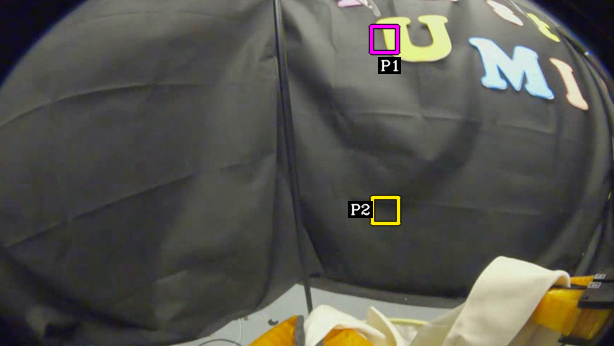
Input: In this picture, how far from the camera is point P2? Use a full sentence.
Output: From the viewpoint of this photo, point P2 is 81.5 cm away.
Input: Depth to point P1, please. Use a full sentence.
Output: Point P1 is at a depth of 73.4 cm.
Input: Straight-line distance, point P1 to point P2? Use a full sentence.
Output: The segment joining point P1 and point P2 has a length of 78.4 cm.
